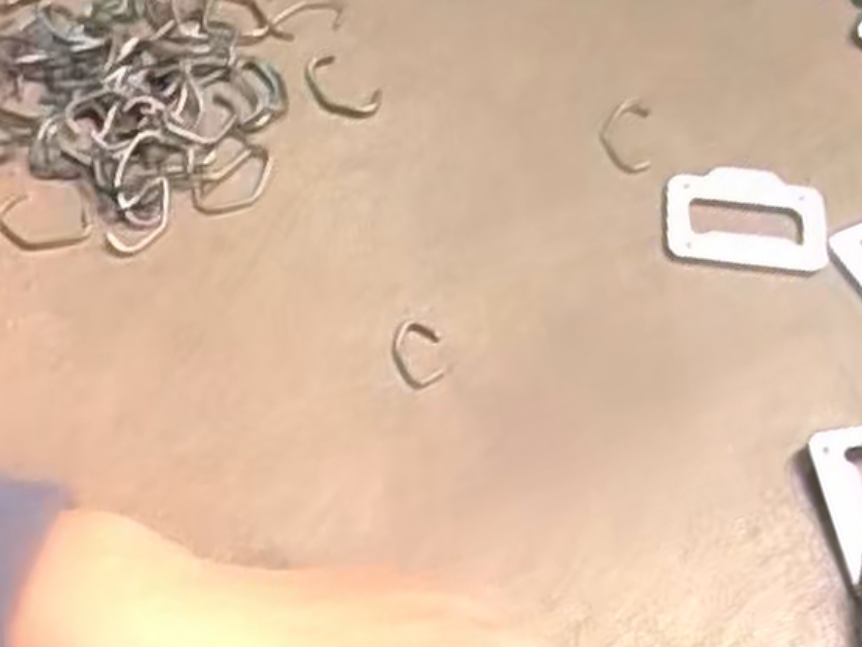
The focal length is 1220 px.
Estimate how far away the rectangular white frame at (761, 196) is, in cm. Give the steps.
Endpoints: (663, 209), (827, 226)
Physical size ≈ 5.5 cm
Apparent size = sqrt((827 - 663)^2 + (226 - 209)^2) = 165 px
Distance = focal length * physical size / apparent size = 1220 * 5.5 / 165 = 40.7 cm
